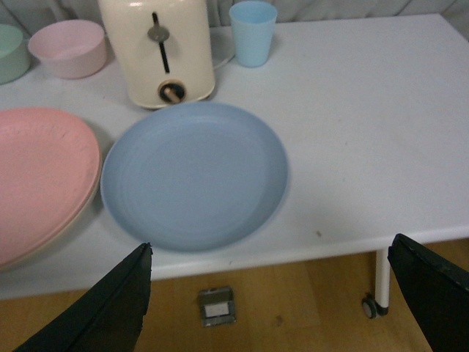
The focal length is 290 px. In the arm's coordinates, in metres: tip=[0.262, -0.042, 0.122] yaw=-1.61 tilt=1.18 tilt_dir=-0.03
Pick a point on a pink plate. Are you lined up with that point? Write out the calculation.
Pink plate: at (49, 148)
Where the gripper would land if lowered vertically: (242, 342)
Gap right in the image ≈ -0.260 m
Gap up in the image ≈ 0.222 m
Image right, in the arm's axes = (cos(yaw), sin(yaw)) = (cos(-1.61), sin(-1.61)) = (-0.039, -0.999)
Image up, in the arm's axes = (-sin(yaw), cos(yaw)) = (0.999, -0.039)
Move = gap right · image right + gap up · image up = -0.260 · (-0.039, -0.999) + 0.222 · (0.999, -0.039) = (0.232, 0.251) m
Goal = tip + move = (0.262, -0.042) + (0.232, 0.251) = (0.494, 0.209) m
Length of the move = √(0.232² + 0.251²) = 0.342 m
Lined up (within 0.02 m)? 0.342 ≥ 0.02, so no
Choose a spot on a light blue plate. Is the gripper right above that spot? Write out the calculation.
Light blue plate: at (194, 177)
Where the gripper would land if lowered vertically: (242, 342)
Gap right in the image ≈ -0.061 m
Gap up in the image ≈ 0.182 m
Image right, in the arm's axes = (cos(yaw), sin(yaw)) = (cos(-1.61), sin(-1.61)) = (-0.039, -0.999)
Image up, in the arm's axes = (-sin(yaw), cos(yaw)) = (0.999, -0.039)
Move = gap right · image right + gap up · image up = -0.061 · (-0.039, -0.999) + 0.182 · (0.999, -0.039) = (0.184, 0.054) m
Goal = tip + move = (0.262, -0.042) + (0.184, 0.054) = (0.446, 0.012) m
Length of the move = √(0.184² + 0.054²) = 0.192 m
Lined up (within 0.02 m)? 0.192 ≥ 0.02, so no
